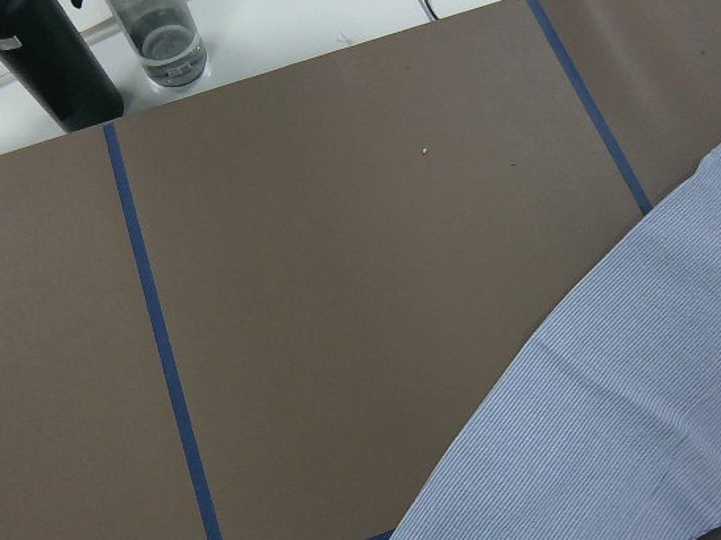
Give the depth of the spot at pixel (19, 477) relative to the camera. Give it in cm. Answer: 44.8 cm
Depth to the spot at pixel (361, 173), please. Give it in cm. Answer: 52.2 cm
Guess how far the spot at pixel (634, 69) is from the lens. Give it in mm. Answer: 547 mm
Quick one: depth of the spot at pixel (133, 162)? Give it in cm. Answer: 53.2 cm
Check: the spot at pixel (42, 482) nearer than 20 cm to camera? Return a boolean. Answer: false
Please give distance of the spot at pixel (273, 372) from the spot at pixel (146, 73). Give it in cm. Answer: 38.2 cm
